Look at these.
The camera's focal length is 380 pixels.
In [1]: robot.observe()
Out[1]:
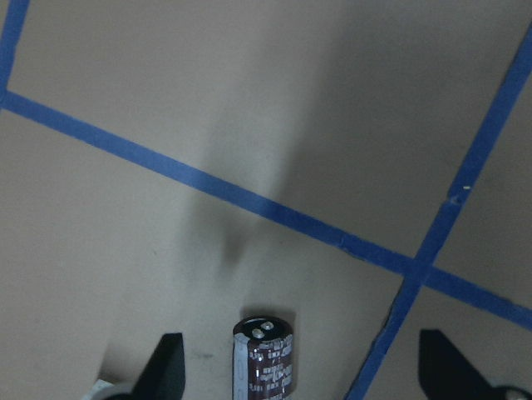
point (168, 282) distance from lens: 21 cm
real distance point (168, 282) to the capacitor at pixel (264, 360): 7 cm
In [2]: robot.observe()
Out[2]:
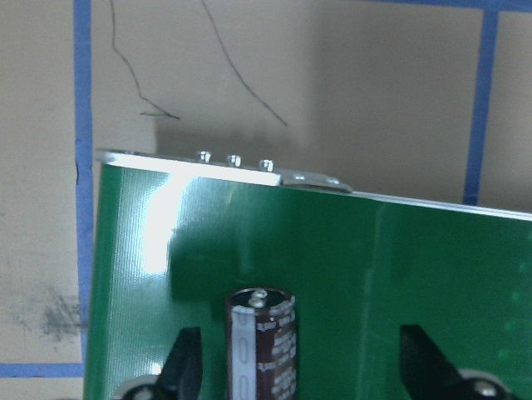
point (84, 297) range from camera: 24 cm
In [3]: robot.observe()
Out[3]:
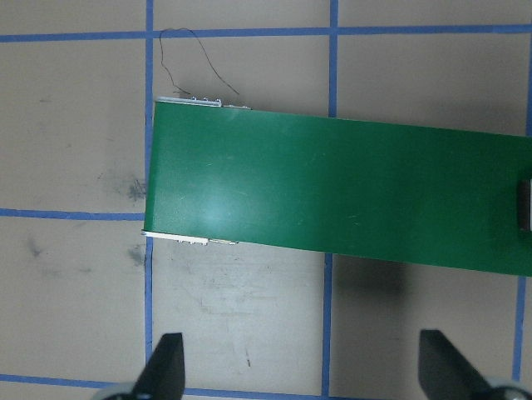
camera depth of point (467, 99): 48 cm
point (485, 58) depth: 48 cm
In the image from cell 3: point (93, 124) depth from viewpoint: 52 cm
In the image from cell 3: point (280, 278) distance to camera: 51 cm
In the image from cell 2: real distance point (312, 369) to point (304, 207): 8 cm
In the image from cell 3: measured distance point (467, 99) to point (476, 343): 31 cm
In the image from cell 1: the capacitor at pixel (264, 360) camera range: 18 cm
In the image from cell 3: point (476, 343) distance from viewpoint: 49 cm
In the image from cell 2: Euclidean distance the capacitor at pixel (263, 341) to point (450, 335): 10 cm
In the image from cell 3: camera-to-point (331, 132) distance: 43 cm
